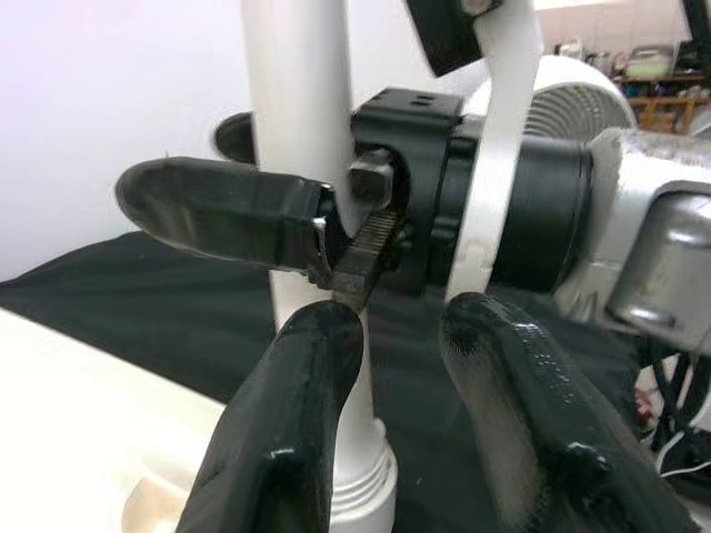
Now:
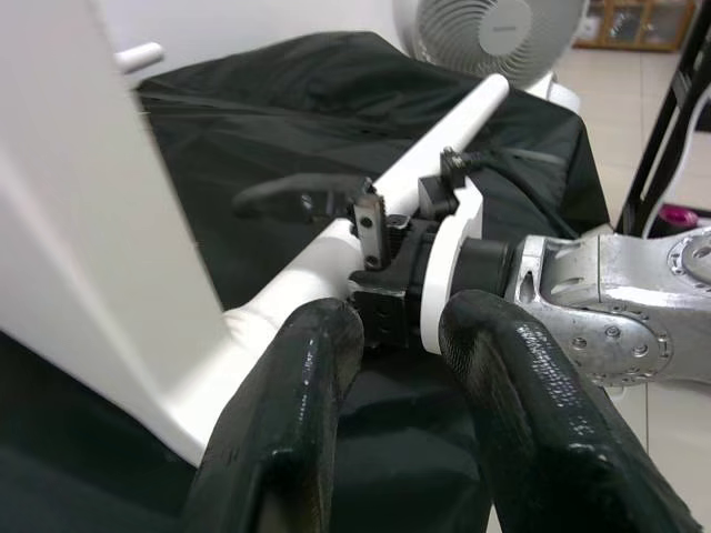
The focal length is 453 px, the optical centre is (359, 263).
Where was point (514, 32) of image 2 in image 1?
hidden
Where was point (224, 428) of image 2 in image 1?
on the gripper
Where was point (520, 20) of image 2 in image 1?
hidden
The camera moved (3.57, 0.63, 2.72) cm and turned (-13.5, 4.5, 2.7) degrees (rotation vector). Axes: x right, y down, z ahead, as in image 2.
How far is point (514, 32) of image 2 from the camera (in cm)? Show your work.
In image 1: hidden, so can't triangulate
Depth ≈ 60.4 cm
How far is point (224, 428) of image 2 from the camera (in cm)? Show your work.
In image 1: it moves with the camera, so can't triangulate
Depth ≈ 6.4 cm
